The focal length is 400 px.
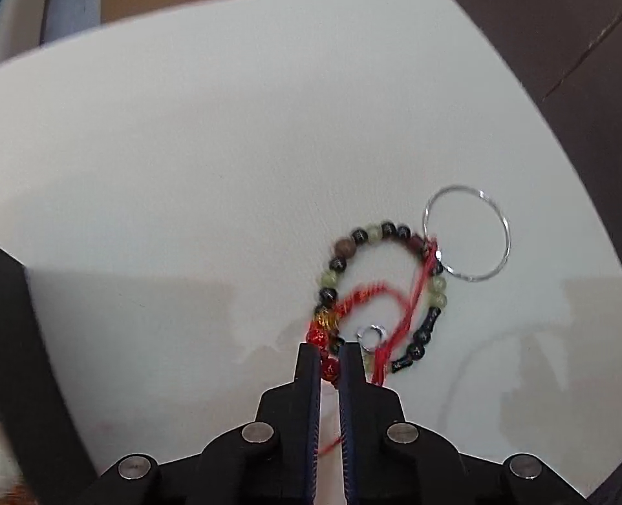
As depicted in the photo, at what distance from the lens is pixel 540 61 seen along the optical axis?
53.8 centimetres

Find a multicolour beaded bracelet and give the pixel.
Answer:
(375,232)

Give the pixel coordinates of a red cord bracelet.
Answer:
[368, 294]

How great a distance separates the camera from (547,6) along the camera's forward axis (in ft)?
1.552

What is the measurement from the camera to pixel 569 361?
0.577 feet

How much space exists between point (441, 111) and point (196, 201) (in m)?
0.146

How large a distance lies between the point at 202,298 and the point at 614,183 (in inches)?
24.44

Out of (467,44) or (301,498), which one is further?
(467,44)

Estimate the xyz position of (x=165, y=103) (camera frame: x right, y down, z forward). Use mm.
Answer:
(-75, -77, 185)

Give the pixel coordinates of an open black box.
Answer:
(0, 294)

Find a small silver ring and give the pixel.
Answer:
(372, 336)

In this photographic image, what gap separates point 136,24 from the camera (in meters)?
0.199

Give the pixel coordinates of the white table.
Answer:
[194,190]

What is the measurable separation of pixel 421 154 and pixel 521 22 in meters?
0.576

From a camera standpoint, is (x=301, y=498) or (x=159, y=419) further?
(x=159, y=419)

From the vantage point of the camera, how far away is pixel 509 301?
18.2cm

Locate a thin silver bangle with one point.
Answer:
(467, 232)

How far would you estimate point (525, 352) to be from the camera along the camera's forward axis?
0.174 meters

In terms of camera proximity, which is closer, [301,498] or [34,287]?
[301,498]

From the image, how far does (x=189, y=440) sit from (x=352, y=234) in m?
0.111

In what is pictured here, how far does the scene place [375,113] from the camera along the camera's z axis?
20.4 cm

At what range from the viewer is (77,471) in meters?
0.109

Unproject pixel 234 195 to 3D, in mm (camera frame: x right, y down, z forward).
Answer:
(-34, -25, 175)
